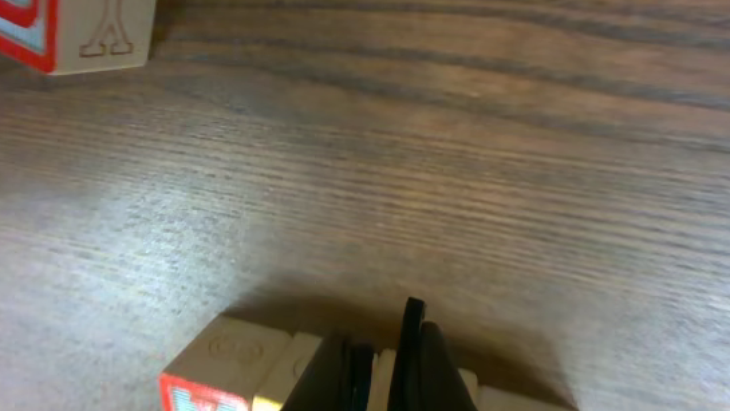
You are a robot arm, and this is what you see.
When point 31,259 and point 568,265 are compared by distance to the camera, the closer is point 568,265.
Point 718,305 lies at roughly 0.11 m from the camera.
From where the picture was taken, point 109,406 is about 0.19 m away.
